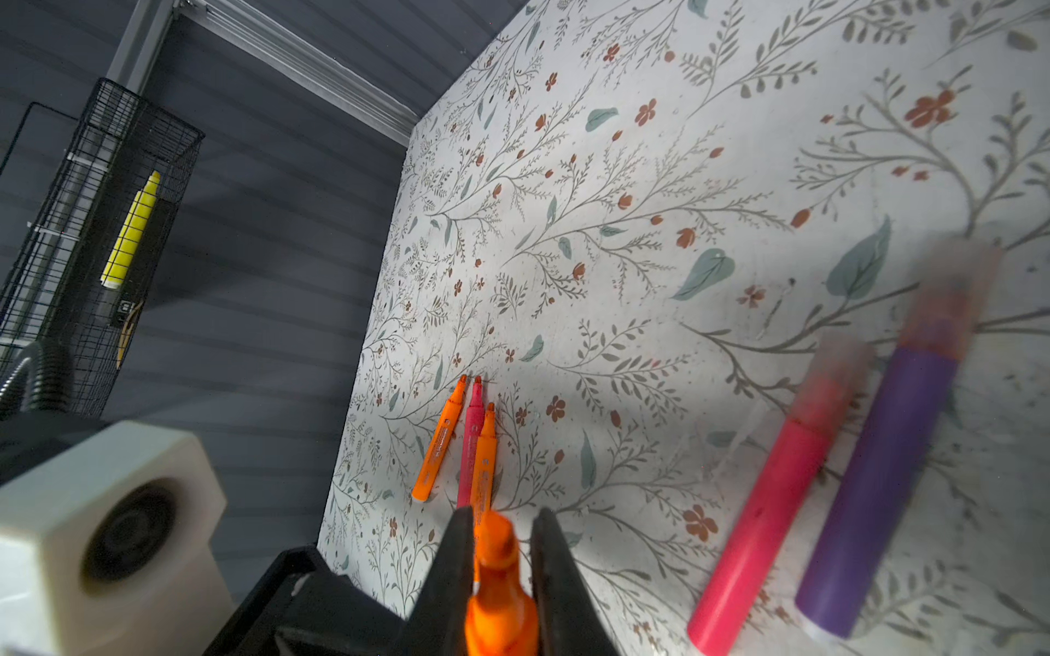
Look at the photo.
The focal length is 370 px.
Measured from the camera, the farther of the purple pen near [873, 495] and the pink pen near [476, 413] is the pink pen.
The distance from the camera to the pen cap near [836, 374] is 5 inches.
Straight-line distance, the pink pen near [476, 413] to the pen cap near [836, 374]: 9 inches.
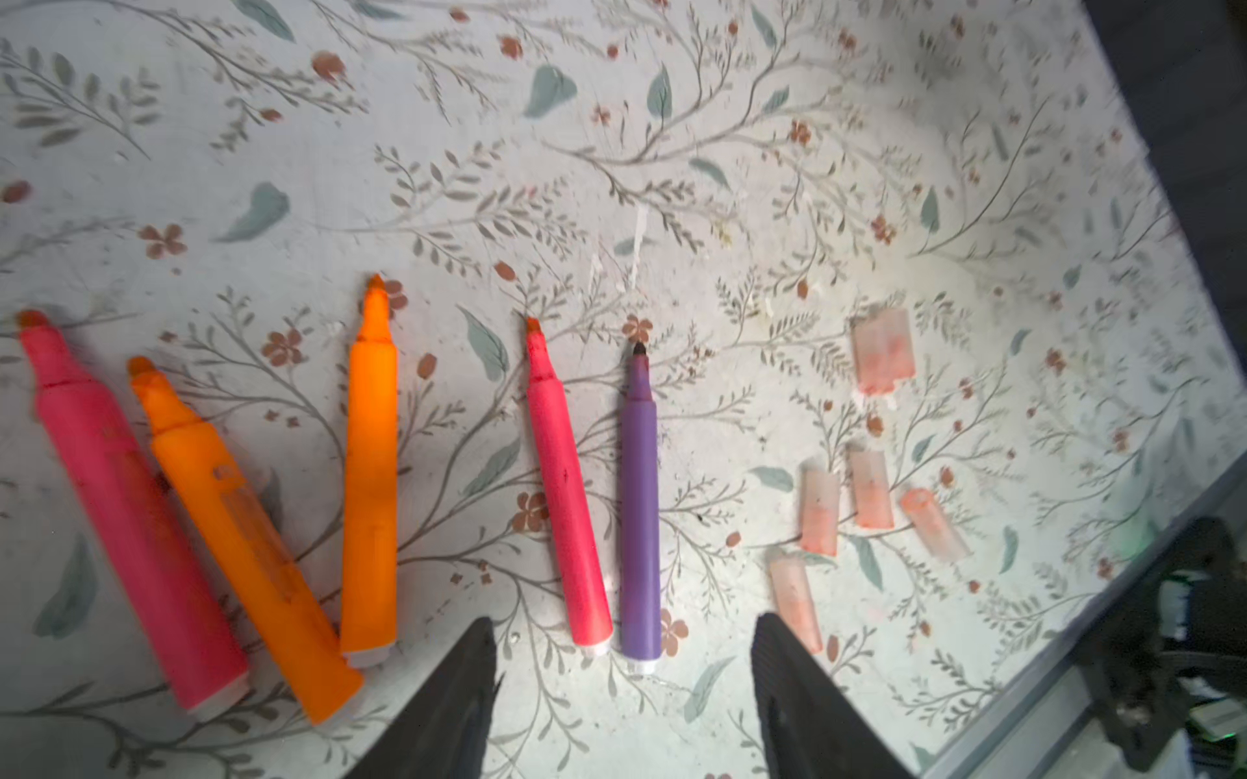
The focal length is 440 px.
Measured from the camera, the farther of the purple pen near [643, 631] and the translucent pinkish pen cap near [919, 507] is the translucent pinkish pen cap.
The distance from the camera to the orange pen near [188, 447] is 5 inches.
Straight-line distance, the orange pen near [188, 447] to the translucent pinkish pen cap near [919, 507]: 12 inches.
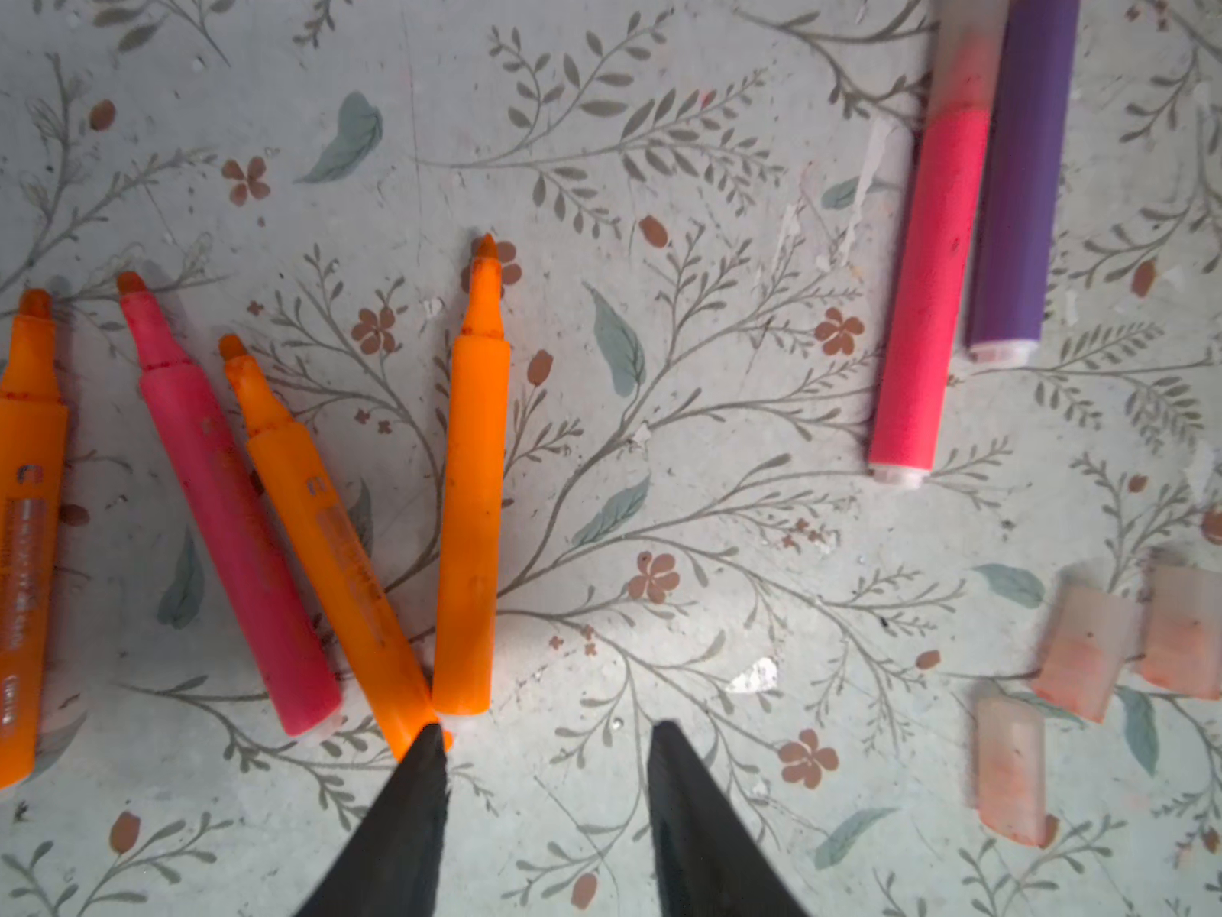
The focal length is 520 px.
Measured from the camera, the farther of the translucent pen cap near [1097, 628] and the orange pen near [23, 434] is the translucent pen cap.
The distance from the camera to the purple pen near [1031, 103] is 6 inches.
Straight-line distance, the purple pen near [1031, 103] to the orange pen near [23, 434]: 11 inches.
